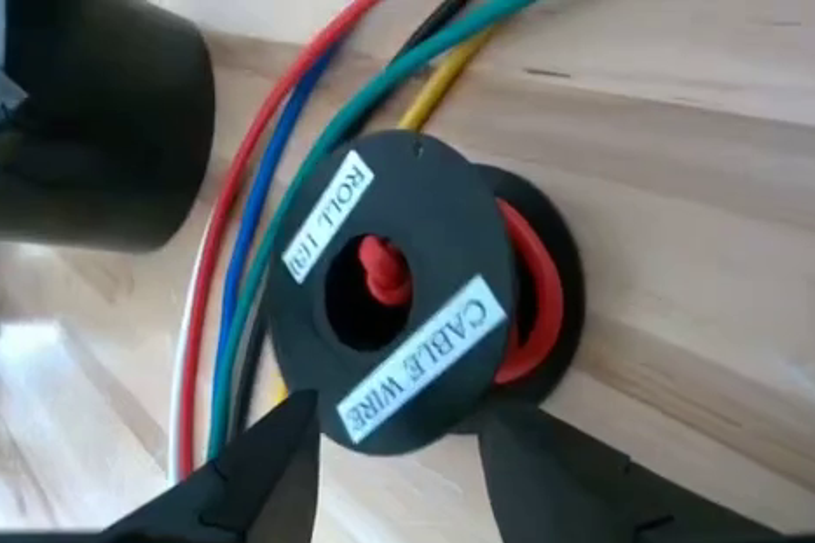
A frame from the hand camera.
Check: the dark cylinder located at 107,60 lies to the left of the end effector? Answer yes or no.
Yes.
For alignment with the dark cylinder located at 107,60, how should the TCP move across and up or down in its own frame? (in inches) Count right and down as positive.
(-3.6, -2.7)
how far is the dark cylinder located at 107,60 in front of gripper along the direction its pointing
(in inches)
4.1
